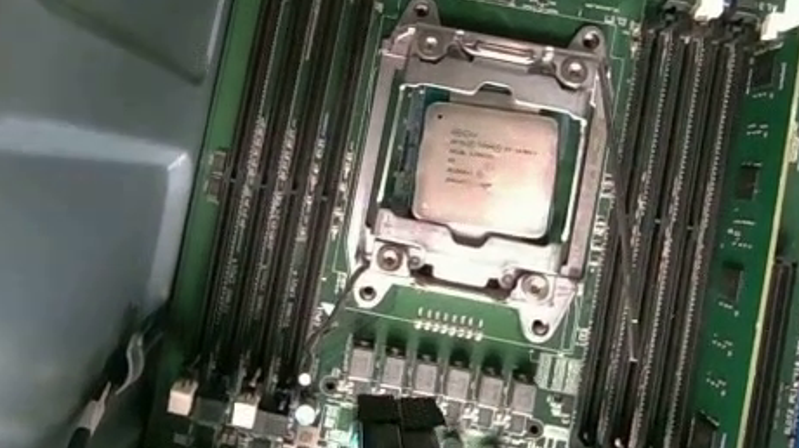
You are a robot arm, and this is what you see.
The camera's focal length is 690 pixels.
Prompt: Compared to 8 cm, is the chip seen at 487,169 wider? Answer in JSON.
Response: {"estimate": false}

